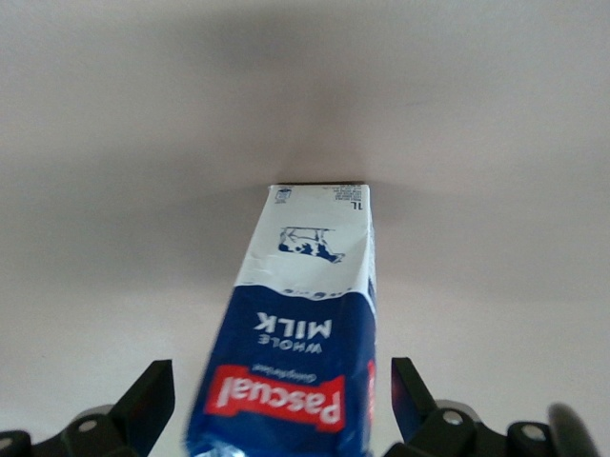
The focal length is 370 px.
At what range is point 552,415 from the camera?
397 millimetres

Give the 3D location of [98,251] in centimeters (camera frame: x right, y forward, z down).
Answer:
(-19.2, 33.7, 2.0)

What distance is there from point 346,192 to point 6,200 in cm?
29.1

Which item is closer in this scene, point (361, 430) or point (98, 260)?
point (361, 430)

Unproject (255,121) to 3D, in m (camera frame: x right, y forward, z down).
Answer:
(-0.036, 0.255, -0.075)

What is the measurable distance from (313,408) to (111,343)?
353mm

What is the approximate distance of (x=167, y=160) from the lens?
27.8 cm

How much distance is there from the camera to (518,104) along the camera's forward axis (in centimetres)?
23.1

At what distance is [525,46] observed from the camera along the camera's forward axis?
21.3 centimetres

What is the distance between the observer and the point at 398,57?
22.4 centimetres

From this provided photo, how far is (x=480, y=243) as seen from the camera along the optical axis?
0.292 meters

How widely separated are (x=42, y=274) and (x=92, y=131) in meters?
0.180

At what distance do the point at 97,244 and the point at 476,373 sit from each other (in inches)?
15.49

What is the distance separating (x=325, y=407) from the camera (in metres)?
0.145

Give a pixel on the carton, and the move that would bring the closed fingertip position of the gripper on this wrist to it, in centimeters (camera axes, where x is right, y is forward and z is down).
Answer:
(294,351), offset (0.5, 0.1, -0.5)

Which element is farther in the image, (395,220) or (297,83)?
(395,220)

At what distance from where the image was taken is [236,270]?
0.333m

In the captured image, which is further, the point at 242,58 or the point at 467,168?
the point at 467,168
